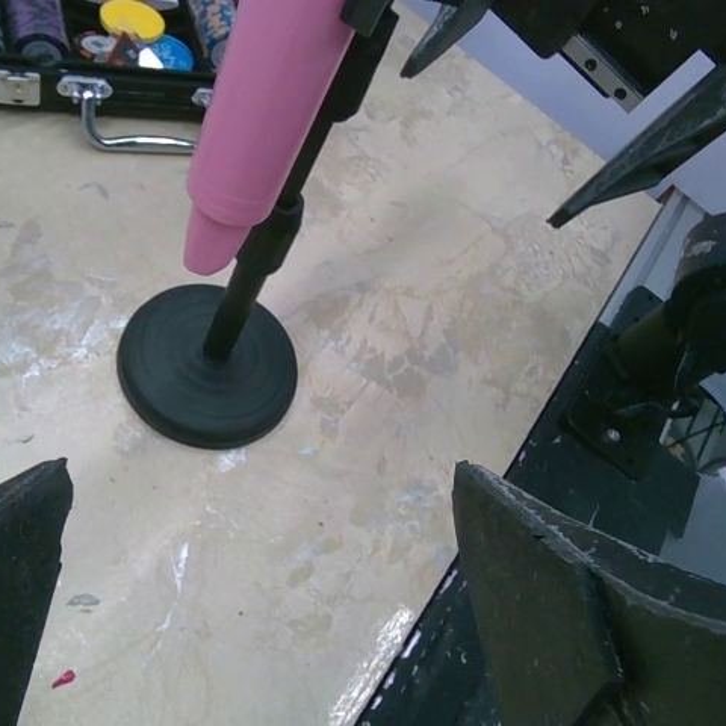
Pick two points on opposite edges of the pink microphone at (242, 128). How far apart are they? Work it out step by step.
Physical size ≈ 3.1 cm
Edges: (204, 117), (301, 146)
Size in the image = √((301 − 204)² + (146 − 117)²) = 101 px
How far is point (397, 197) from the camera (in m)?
0.55
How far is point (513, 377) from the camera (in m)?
0.49
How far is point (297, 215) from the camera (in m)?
0.28
